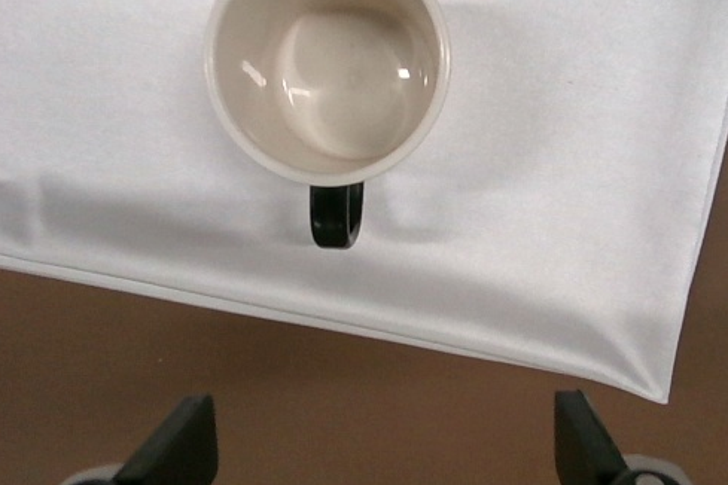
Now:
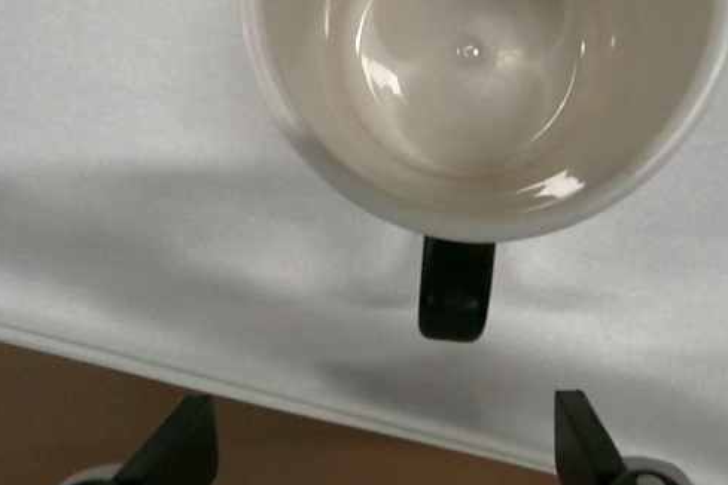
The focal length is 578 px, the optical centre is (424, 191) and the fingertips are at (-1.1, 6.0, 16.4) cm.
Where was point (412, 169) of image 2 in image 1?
[323, 155]
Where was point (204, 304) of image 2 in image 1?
[194, 247]
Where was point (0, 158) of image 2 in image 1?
[56, 160]
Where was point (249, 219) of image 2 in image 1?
[220, 193]
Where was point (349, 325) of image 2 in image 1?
[287, 256]
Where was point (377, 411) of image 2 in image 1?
[308, 310]
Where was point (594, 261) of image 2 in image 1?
[443, 210]
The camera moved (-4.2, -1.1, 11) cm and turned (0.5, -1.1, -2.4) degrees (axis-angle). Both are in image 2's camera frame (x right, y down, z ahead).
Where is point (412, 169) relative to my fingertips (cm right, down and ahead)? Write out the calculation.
In image 1: (323, 155)
Lens distortion: small
With the camera's turn undone = (323, 155) rotated by (-0.5, 1.1, 2.4) degrees = (336, 156)
Parallax in x = 336 - 412 = -76 px
Pixels from centre = 336 - 424 = -88 px
Depth = (focal length * move right - pixels from centre * move ahead) / parallax = (578 * (-4.2) - (-88) * 11) / (-76) = (-2427.6 - (-968)) / (-76) = -1459.6 / (-76) = 19.2 cm
Right of the camera = (x - centre x) * depth / focal length = (412 - 424) * 19.2 / 578 = -0.4 cm
Down from the camera = (y - centre y) * depth / focal length = (169 - 191) * 19.2 / 578 = -0.7 cm
From the fingertips = (right, down, depth) - fingertips = (-0.4, -0.7, 19.2) - (-1.1, 6.0, 16.4) = (0.7, -6.7, 2.8) cm
If I closed now, would that point be between the fingertips? no
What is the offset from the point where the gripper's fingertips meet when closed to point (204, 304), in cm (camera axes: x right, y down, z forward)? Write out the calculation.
In image 1: (194, 247)
Lens distortion: small
With the camera's turn undone = (194, 247) rotated by (-0.5, 1.1, 2.4) degrees = (204, 242)
Parallax in y = 242 - 304 = -62 px
Pixels from centre = 242 - 191 = 51 px
Depth = (focal length * move down - pixels from centre * move ahead) / parallax = (578 * (-1.1) - 51 * 11) / (-62) = (-635.8 - 561) / (-62) = -1196.8 / (-62) = 19.3 cm
Right of the camera = (x - centre x) * depth / focal length = (204 - 424) * 19.3 / 578 = -7.3 cm
Down from the camera = (y - centre y) * depth / focal length = (304 - 191) * 19.3 / 578 = 3.8 cm
From the fingertips = (right, down, depth) - fingertips = (-7.3, 3.8, 19.3) - (-1.1, 6.0, 16.4) = (-6.2, -2.2, 2.9) cm
If I closed now, would that point be between the fingertips? no
